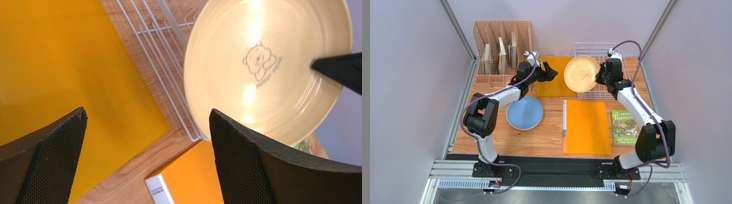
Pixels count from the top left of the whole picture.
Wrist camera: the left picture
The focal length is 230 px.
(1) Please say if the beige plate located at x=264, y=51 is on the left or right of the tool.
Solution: right
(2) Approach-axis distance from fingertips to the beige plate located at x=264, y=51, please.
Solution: 11.3 cm
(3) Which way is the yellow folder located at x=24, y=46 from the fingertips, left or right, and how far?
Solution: left: 14.9 cm
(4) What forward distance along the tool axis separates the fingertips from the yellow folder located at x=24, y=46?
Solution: 13.1 cm
